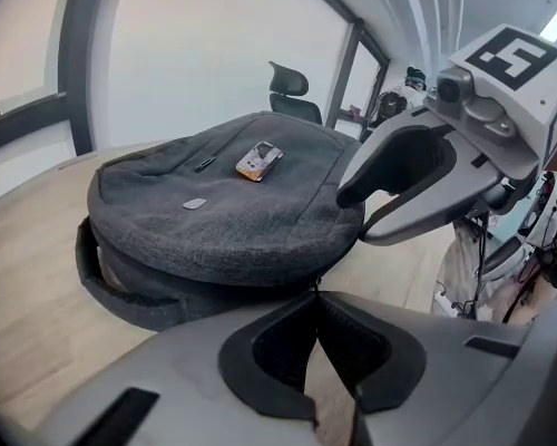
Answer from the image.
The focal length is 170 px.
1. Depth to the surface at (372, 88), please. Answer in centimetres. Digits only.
140.9
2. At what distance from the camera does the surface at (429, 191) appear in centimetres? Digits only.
7.5
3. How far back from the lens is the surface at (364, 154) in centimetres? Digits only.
11.7
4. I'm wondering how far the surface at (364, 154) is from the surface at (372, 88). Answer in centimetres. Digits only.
221.8
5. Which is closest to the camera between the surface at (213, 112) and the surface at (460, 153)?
surface at (460, 153)
